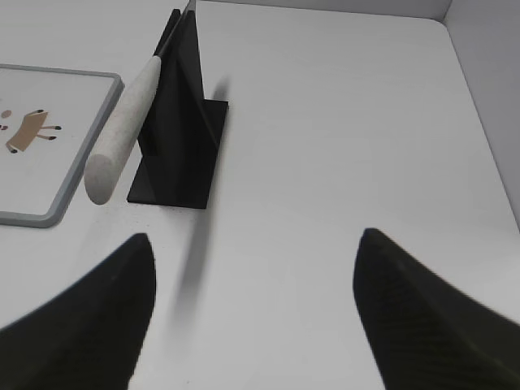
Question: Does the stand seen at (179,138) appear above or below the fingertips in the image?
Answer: above

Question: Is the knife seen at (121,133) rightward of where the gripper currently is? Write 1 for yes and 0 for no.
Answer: 0

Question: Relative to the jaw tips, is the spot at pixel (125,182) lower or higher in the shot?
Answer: higher

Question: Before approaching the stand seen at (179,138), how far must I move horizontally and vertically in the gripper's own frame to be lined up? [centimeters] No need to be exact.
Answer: left 7; down 5

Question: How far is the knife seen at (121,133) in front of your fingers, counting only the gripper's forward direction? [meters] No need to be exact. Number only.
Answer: 0.14

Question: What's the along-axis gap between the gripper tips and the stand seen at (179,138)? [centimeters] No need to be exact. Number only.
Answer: 26

